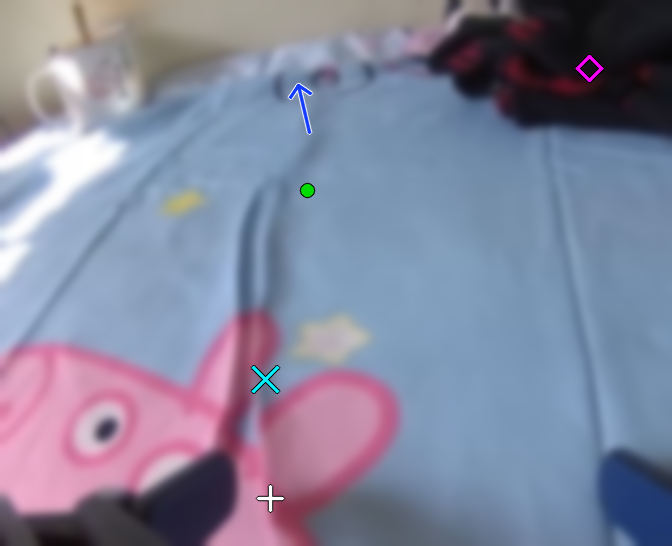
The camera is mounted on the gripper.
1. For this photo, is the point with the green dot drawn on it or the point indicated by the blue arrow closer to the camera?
the point with the green dot drawn on it
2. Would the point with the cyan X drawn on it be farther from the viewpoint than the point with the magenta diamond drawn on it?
no
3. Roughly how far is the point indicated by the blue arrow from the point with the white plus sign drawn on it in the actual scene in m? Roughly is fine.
0.35 m
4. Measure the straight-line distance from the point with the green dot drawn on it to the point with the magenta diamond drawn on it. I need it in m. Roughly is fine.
0.16 m
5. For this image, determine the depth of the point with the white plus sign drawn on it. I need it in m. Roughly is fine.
0.16 m
